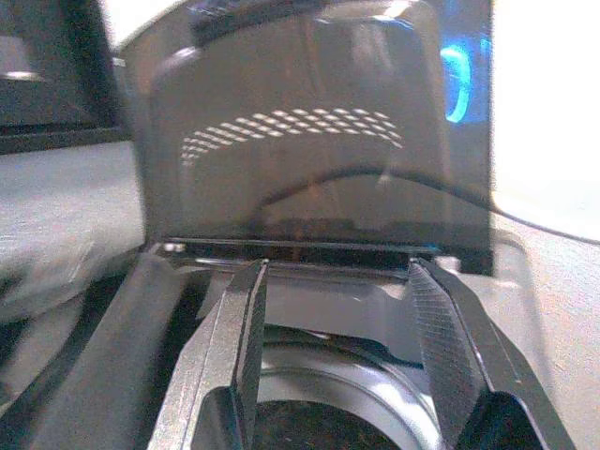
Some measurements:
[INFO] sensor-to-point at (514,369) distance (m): 0.069
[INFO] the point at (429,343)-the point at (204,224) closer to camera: point at (429,343)
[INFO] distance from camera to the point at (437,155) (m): 0.352
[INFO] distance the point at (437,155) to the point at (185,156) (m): 0.327
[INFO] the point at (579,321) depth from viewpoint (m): 0.503
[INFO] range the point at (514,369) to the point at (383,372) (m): 0.434
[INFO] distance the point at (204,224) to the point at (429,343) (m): 0.467
